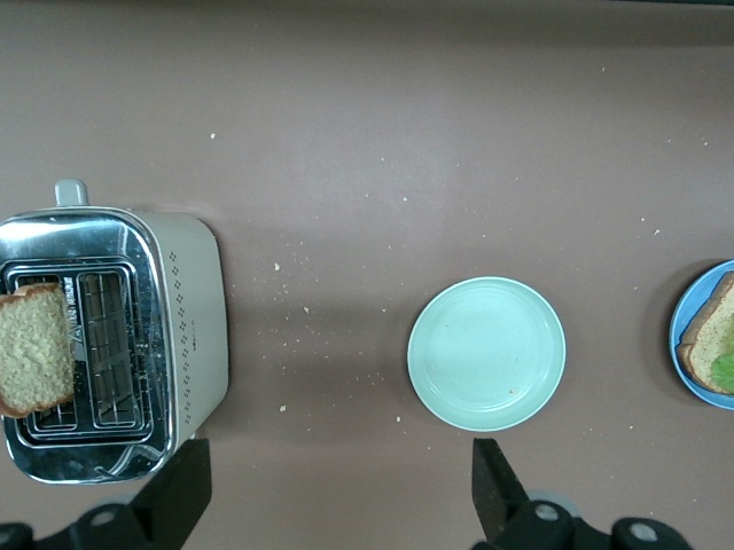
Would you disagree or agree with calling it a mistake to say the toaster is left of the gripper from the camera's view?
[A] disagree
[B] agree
[A]
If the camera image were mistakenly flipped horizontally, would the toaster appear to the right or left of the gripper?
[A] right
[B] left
[A]
